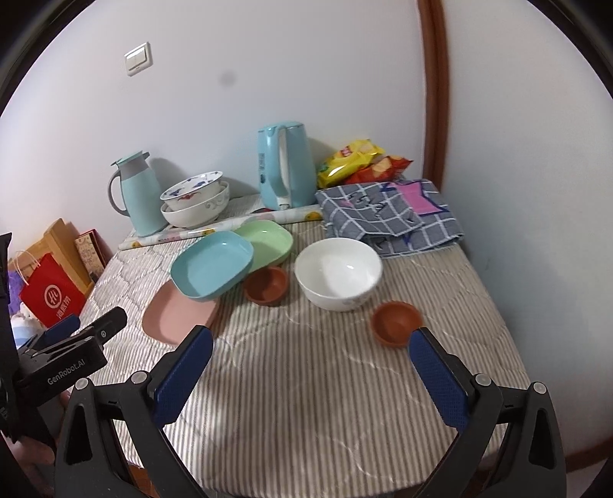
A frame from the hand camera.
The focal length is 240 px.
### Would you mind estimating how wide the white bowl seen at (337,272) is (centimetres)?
roughly 11.8 cm

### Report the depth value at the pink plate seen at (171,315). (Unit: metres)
roughly 0.353 m

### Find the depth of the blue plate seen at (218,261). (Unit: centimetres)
roughly 39.0 cm

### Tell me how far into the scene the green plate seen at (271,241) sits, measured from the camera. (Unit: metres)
roughly 0.473 m

